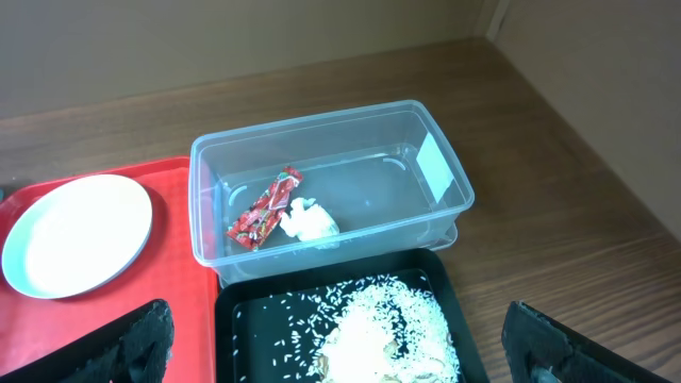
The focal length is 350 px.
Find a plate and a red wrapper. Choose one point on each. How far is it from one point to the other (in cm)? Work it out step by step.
Plate: at (79, 234), depth ≈ 47.0 cm
Red wrapper: at (249, 232), depth ≈ 45.5 cm
Difference in the image plane ≈ 23.9 cm
Depth difference = 47.0 - 45.5 = 1.5 cm
Distance = √(difference in the image plane² + depth difference²) = √(23.9² + 1.5²) = 23.9 cm
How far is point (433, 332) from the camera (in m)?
0.401
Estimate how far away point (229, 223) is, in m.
0.477
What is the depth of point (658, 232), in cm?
48.3
